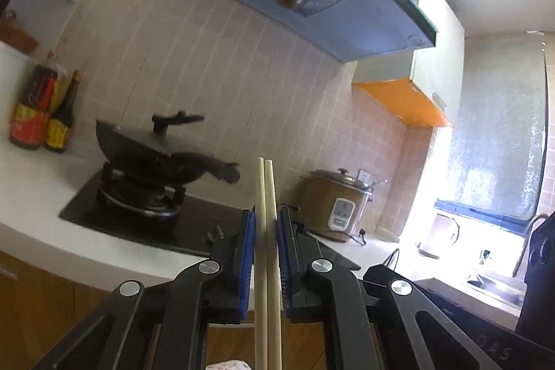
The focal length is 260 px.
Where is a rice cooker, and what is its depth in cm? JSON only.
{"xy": [333, 202], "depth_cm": 91.2}
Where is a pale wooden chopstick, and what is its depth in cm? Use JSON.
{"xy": [261, 364], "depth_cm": 7.5}
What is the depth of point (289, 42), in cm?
102.0
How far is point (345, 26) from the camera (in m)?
0.877
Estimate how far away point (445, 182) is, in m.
1.295
